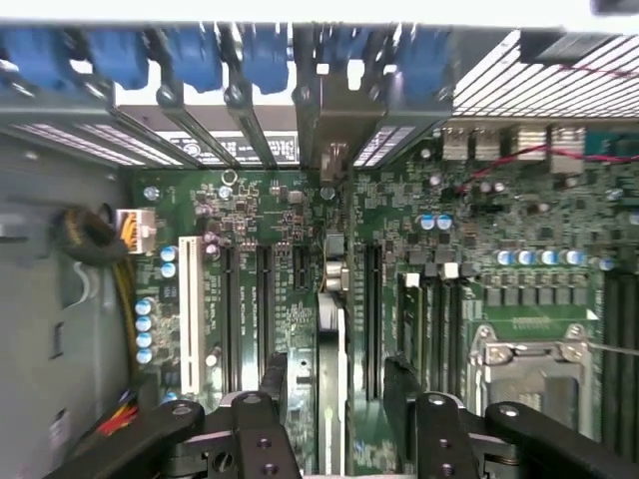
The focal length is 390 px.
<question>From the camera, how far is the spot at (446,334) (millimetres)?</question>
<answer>Approx. 229 millimetres</answer>
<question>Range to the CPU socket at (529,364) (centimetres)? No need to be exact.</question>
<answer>Approx. 23 centimetres</answer>
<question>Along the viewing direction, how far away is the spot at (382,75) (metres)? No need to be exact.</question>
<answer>Approx. 0.11 metres</answer>
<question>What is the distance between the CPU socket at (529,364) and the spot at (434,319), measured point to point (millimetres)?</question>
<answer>Approx. 63 millimetres</answer>
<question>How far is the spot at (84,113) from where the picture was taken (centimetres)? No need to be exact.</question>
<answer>Approx. 12 centimetres</answer>
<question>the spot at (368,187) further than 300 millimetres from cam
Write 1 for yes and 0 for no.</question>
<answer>0</answer>
